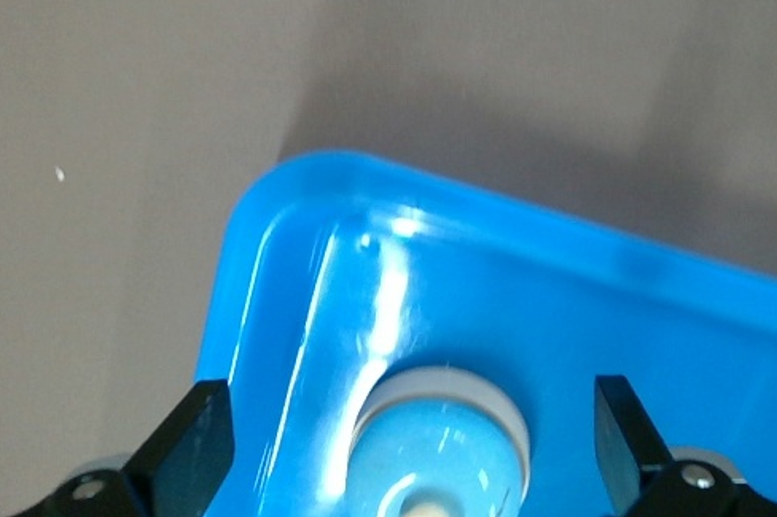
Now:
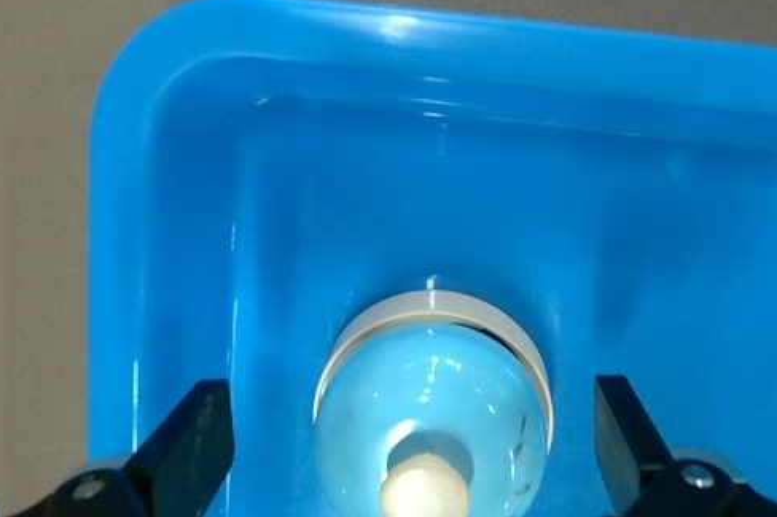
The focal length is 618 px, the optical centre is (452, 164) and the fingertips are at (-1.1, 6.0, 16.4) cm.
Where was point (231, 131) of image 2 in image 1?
[321, 241]
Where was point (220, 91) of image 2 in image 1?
[320, 213]
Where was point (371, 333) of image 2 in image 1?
[401, 399]
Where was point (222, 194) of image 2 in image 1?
[304, 278]
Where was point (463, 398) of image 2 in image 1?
[463, 465]
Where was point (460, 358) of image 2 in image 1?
[464, 433]
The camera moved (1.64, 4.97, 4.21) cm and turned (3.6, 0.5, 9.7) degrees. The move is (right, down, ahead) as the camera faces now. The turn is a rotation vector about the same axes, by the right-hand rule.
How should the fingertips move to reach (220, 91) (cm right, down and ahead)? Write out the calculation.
In image 1: (320, 213)
Lens distortion: small
Without the rotation = (320, 213) rotated by (-3.6, -0.5, -9.7) degrees = (327, 275)
Shift in y = 275 - 91 = 184 px
Pixels from centre = 275 - 164 = 111 px
Depth = (focal length × move down - pixels from centre × move ahead) / shift = (618 × 4.97 - 111 × 4.21) / 184 = (3071.46 - 467.31) / 184 = 2604.15 / 184 = 14.2 cm
Right of the camera = (x - centre x) × depth / focal length = (220 - 452) × 14.2 / 618 = -5.3 cm
Down from the camera = (y - centre y) × depth / focal length = (91 - 164) × 14.2 / 618 = -1.7 cm
From the fingertips = (right, down, depth) - fingertips = (-5.3, -1.7, 14.2) - (-1.1, 6.0, 16.4) = (-4.2, -7.7, -2.2) cm
Between the fingers? no
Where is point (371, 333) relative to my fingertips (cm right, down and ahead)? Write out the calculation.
In image 1: (401, 399)
Lens distortion: small
Without the rotation = (401, 399) rotated by (-3.6, -0.5, -9.7) degrees = (439, 450)
Shift in y = 450 - 333 = 117 px
Pixels from centre = 450 - 164 = 286 px
Depth = (focal length × move down - pixels from centre × move ahead) / shift = (618 × 4.97 - 286 × 4.21) / 117 = (3071.46 - 1204.06) / 117 = 1867.4 / 117 = 16.0 cm
Right of the camera = (x - centre x) × depth / focal length = (371 - 452) × 16.0 / 618 = -2.1 cm
Down from the camera = (y - centre y) × depth / focal length = (333 - 164) × 16.0 / 618 = 4.4 cm
From the fingertips = (right, down, depth) - fingertips = (-2.1, 4.4, 16.0) - (-1.1, 6.0, 16.4) = (-1.0, -1.6, -0.4) cm
Between the fingers? maybe
